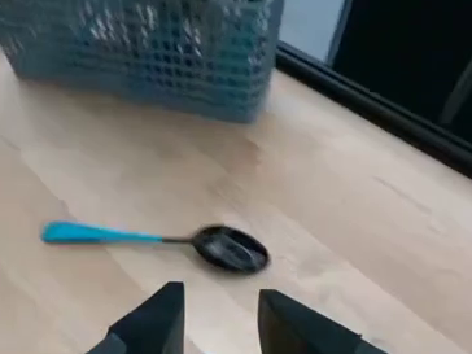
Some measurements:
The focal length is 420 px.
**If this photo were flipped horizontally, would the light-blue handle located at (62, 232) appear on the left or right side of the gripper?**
right

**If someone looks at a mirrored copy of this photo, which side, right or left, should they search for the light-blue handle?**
right

